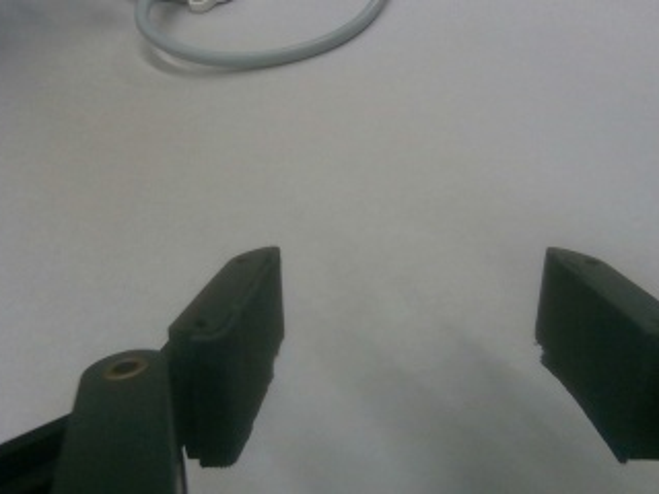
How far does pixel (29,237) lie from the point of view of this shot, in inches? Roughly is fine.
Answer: 7 inches from the camera.
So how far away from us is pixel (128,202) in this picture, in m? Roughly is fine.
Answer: It's roughly 0.19 metres from the lens.
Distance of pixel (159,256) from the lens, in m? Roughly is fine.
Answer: It's 0.17 metres away.
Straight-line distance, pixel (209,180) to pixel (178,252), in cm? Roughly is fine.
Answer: Somewhere around 4 centimetres.
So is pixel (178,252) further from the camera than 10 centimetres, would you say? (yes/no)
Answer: yes
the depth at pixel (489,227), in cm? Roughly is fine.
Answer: Pixel (489,227) sits about 16 centimetres away.
